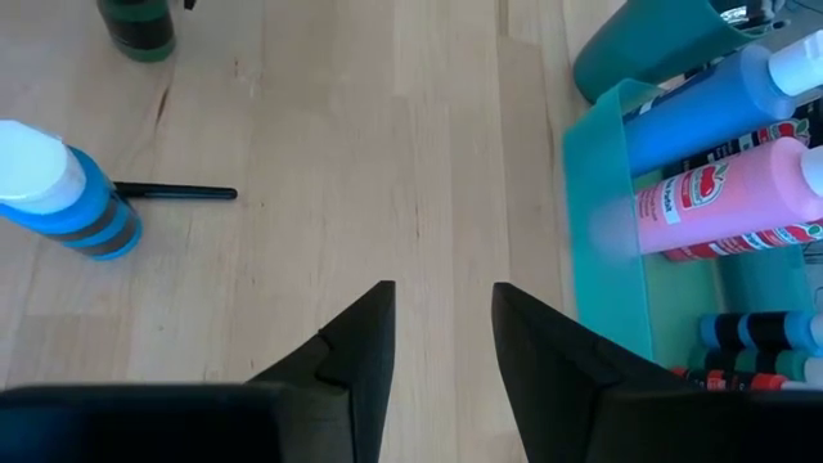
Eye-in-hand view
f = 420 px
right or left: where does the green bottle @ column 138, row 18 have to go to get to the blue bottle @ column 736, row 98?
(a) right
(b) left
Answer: a
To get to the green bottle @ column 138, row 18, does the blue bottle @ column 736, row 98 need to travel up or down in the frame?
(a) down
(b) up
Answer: b
